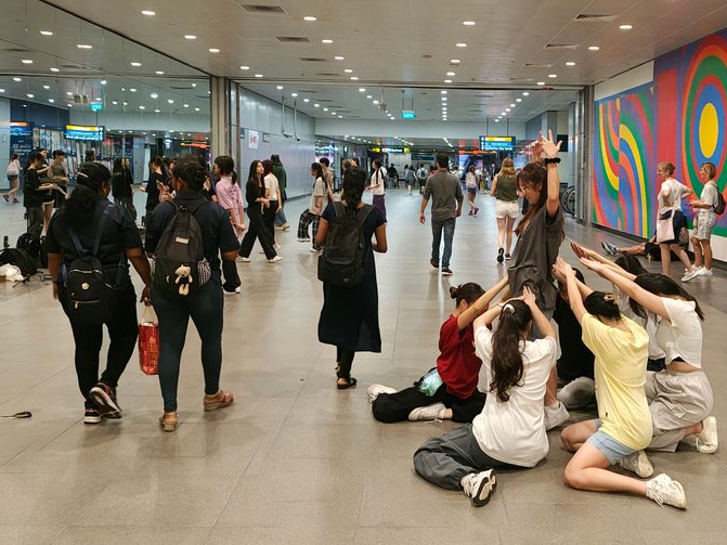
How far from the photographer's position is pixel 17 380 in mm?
6561

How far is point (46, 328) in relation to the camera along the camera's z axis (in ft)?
28.2

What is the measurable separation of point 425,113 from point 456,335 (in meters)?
32.2

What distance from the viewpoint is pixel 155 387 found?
249 inches

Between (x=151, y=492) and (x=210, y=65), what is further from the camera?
(x=210, y=65)

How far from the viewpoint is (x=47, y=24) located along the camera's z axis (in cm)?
1395

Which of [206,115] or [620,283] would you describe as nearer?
[620,283]

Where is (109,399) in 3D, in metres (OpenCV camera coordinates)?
(-1.56, 0.78, 5.41)

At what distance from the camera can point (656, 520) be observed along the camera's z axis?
3.75 metres

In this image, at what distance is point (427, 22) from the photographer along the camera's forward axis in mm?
13759

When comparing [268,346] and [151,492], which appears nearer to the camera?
[151,492]

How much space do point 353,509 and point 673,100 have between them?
14.8m

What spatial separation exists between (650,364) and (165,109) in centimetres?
1853

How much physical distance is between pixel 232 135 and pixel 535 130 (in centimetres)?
1810

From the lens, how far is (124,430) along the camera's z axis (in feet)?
17.4

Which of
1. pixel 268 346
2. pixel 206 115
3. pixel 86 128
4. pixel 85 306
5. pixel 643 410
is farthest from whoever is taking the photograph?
pixel 206 115

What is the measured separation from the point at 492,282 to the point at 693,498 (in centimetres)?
777

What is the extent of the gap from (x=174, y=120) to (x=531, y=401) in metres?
19.4

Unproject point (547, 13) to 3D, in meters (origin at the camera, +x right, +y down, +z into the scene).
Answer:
(2.83, -3.99, 12.61)

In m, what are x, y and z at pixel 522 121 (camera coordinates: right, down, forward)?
(7.82, -7.40, 40.53)

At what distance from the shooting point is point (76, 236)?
5.19 meters

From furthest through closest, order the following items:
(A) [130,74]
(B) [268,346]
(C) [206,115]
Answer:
(C) [206,115] → (A) [130,74] → (B) [268,346]

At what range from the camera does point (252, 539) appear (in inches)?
145
